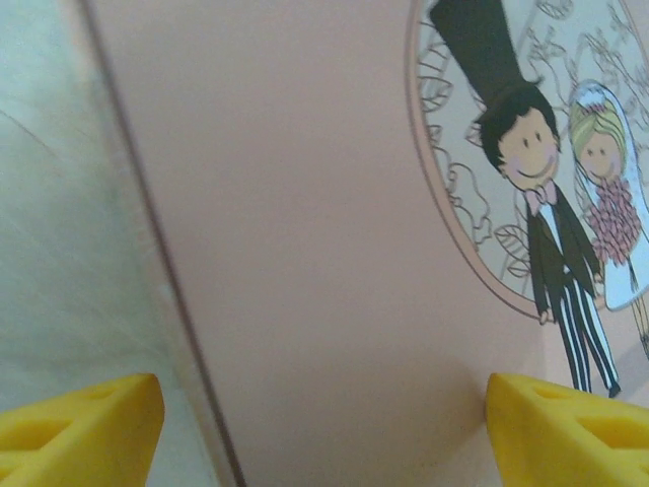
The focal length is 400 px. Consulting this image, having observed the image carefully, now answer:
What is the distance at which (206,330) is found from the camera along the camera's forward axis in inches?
2.82

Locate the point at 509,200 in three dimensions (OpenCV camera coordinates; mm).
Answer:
(48, -11, 100)

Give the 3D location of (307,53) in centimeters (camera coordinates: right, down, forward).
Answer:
(-0.2, -3.9, 8.0)

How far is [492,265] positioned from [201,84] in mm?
76

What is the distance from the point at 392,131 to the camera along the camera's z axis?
3.42 inches

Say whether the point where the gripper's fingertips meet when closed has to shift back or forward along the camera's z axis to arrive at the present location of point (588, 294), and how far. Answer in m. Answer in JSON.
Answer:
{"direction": "forward", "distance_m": 0.019}

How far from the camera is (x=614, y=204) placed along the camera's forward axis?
0.119 metres

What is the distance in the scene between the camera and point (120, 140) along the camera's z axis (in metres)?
0.068

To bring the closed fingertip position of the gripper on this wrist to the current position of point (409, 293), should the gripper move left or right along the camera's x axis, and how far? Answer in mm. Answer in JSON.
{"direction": "right", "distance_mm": 19}

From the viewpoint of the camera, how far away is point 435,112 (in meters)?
0.092

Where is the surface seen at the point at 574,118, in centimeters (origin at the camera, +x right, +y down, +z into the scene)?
(7.3, -3.6, 11.2)

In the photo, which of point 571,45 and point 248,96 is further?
point 571,45

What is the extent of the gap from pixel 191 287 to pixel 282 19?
5.6 centimetres

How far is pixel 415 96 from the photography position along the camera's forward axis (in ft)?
0.295

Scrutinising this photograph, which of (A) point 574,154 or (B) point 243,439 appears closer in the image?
(B) point 243,439

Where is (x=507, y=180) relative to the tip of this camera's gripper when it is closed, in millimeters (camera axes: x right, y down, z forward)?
(47, -52, 7)

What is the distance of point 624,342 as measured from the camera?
0.118 metres

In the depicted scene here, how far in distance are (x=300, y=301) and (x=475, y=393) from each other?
4.9cm

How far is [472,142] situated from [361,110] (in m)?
0.030

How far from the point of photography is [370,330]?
83 mm

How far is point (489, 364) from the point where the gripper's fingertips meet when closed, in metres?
0.041

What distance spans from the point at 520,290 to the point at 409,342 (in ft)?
0.117

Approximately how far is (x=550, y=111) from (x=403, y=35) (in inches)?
1.93

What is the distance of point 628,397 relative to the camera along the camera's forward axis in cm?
11.8

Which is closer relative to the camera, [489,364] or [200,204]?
[200,204]
